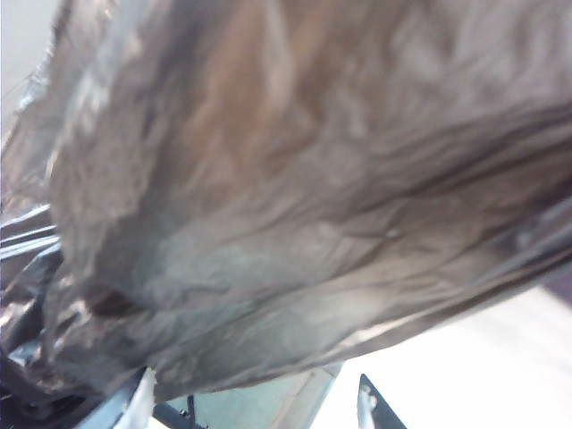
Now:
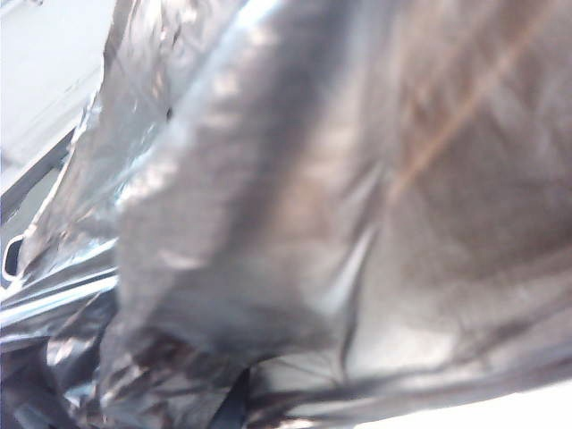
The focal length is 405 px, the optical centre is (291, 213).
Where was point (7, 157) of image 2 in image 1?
out of view
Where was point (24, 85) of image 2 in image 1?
out of view
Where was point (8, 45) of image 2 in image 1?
out of view
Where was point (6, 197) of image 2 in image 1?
out of view
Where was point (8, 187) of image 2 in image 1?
out of view
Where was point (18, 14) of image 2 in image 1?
out of view
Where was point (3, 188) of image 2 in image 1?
out of view
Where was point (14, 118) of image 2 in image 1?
out of view
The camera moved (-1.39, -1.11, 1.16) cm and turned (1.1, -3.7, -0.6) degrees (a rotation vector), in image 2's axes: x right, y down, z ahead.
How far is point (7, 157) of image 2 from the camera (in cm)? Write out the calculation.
Match in image 1: out of view, so can't triangulate
Estimated depth ≈ 236.2 cm
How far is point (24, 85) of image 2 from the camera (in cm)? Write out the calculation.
Match in image 1: out of view, so can't triangulate
Estimated depth ≈ 216.9 cm
